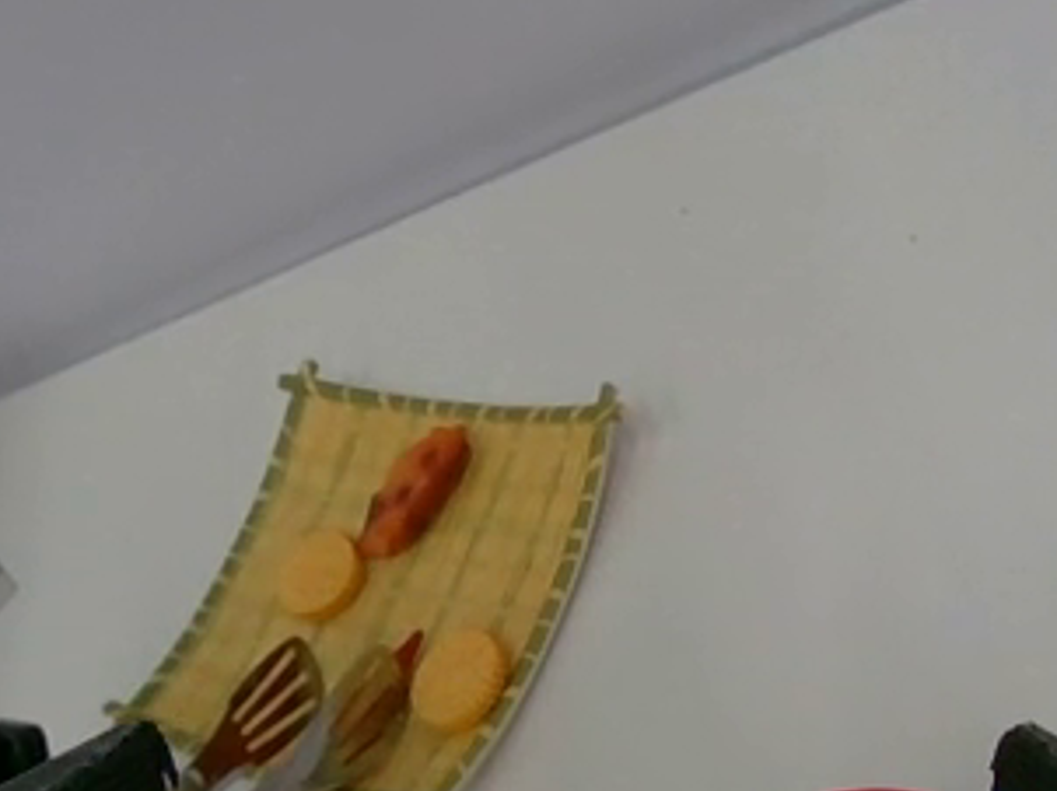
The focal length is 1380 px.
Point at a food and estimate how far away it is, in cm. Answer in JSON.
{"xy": [435, 463], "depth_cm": 66.4}
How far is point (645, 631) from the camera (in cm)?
58.9
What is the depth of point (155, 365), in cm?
85.8
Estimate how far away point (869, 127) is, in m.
0.683
